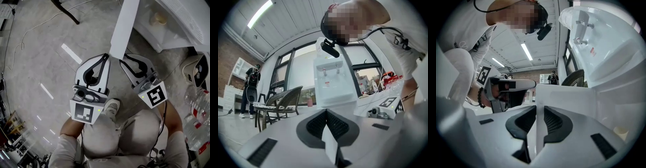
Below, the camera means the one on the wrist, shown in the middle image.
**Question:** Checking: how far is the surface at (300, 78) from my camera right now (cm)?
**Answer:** 129.0 cm

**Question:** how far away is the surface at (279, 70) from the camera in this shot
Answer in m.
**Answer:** 1.720 m

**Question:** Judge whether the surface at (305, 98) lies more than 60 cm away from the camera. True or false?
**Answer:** true

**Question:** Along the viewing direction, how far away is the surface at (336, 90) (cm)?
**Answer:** 38.4 cm

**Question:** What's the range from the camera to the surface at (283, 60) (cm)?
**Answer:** 185.7 cm

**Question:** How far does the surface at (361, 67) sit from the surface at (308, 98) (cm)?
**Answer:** 138.6 cm

